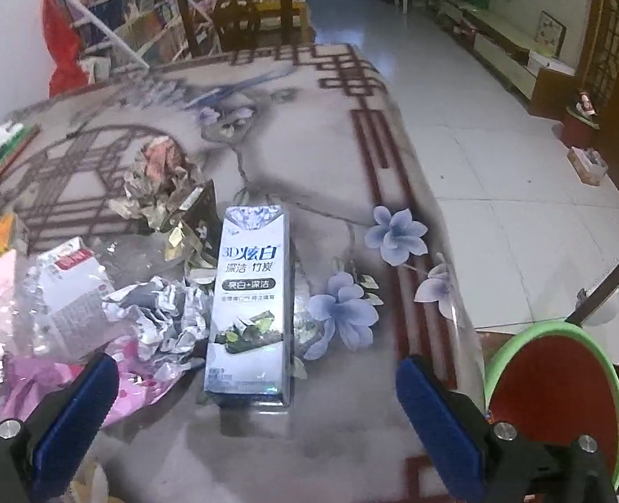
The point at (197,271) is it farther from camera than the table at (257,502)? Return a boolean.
True
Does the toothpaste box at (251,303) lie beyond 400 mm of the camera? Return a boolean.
False
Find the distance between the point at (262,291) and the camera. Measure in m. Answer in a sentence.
Measured from the camera, the point at (262,291) is 0.223 m away.
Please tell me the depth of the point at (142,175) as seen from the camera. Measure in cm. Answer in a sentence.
In this image, the depth of the point at (142,175) is roughly 27.6 cm.
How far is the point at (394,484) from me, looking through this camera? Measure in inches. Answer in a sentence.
The point at (394,484) lies at roughly 6.9 in from the camera.
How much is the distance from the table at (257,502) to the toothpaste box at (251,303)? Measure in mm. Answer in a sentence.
The vector from the table at (257,502) to the toothpaste box at (251,303) has a length of 131 mm.
